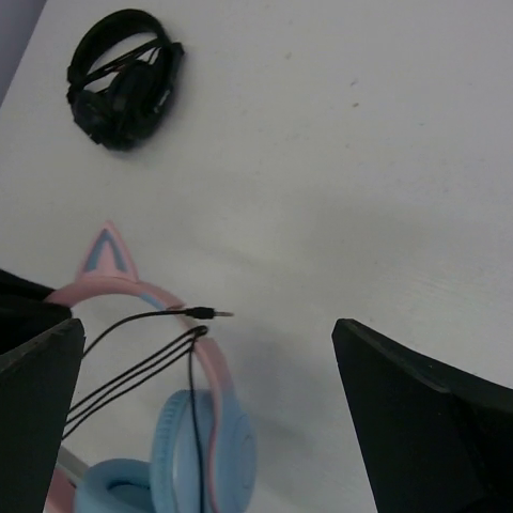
the cat ear camera depth: 301mm
L/R offset to the cat ear: 71mm left
jaw tip to the headphones at <120, 114> distance: 411mm
